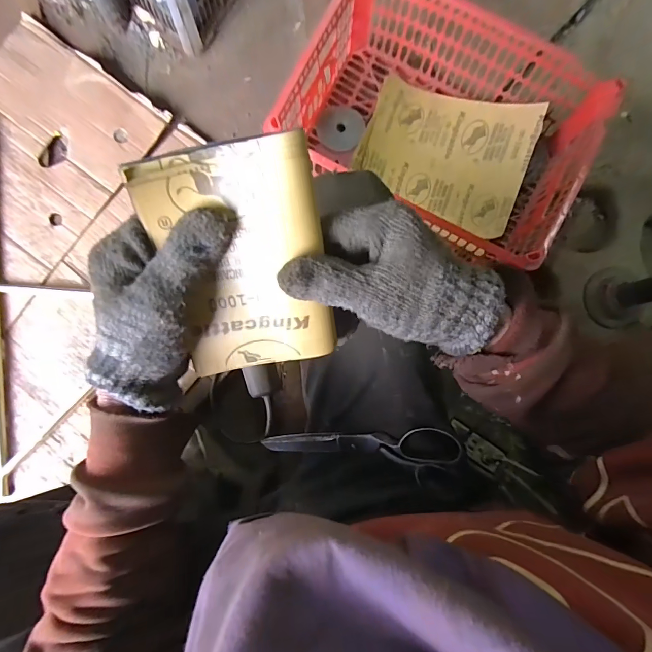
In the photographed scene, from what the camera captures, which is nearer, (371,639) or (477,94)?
(371,639)

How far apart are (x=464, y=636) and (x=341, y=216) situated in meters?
0.229

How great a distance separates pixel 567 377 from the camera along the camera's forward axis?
0.265 m

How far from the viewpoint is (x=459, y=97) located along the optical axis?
72.1 cm

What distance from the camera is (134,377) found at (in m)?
0.242

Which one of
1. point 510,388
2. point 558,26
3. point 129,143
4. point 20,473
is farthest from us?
point 558,26

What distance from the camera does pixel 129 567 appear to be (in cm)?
24.1

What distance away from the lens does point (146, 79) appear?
72.2 centimetres

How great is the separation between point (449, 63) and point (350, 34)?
0.561ft

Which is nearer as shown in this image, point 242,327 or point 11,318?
point 242,327

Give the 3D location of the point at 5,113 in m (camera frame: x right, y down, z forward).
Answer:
(-0.552, -0.358, 0.676)

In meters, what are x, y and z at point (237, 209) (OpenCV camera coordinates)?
(-0.056, -0.070, 0.244)

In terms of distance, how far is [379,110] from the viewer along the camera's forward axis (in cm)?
69.9

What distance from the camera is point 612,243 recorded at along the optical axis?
27.48 inches

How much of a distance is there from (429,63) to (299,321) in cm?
63.9

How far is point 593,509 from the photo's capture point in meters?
0.274

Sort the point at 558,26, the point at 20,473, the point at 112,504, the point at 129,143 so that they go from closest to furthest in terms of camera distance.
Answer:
1. the point at 112,504
2. the point at 20,473
3. the point at 129,143
4. the point at 558,26

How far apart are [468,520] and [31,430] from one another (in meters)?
0.718

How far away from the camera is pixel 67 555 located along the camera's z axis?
0.241 meters

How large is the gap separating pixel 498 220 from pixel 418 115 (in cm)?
23.4

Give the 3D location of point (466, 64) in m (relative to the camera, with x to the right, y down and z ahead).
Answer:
(0.228, -0.418, 0.680)

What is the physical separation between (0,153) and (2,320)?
0.946 ft

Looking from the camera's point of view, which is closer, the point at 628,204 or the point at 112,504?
the point at 112,504
